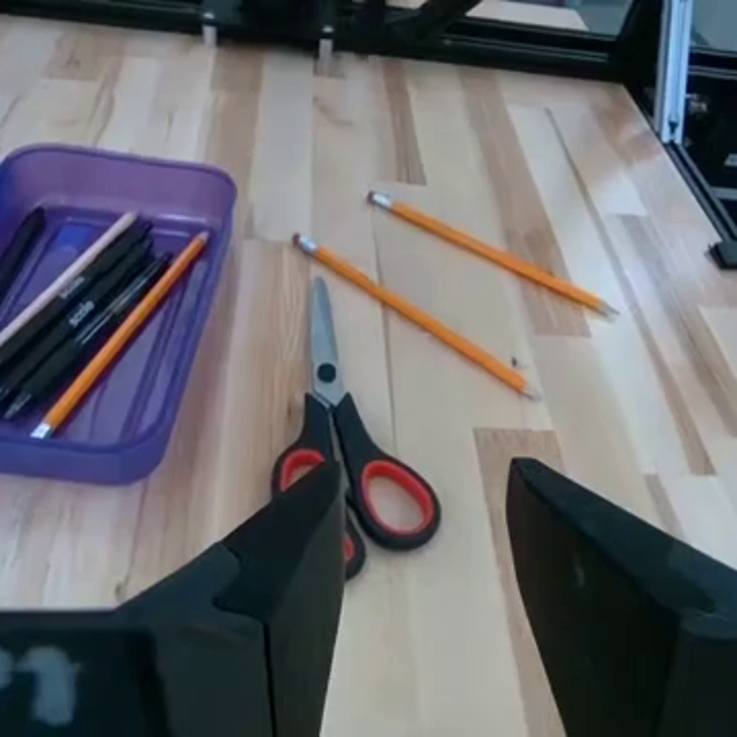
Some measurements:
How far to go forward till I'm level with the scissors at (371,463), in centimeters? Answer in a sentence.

The forward distance from the fingertips along the gripper's pointing direction to the scissors at (371,463) is 19.1 cm.

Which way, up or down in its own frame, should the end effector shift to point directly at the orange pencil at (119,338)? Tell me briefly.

Move down.

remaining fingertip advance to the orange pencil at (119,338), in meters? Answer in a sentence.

To be level with the orange pencil at (119,338), the gripper must still advance 0.238 m.

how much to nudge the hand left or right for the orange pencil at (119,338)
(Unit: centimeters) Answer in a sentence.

The left/right displacement of the orange pencil at (119,338) relative to the tool tip is 14.5 cm to the left.

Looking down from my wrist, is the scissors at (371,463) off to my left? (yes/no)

Yes.

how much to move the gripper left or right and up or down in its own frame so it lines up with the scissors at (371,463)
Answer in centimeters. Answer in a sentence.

Move the gripper 1.1 cm to the left and 9.5 cm down.

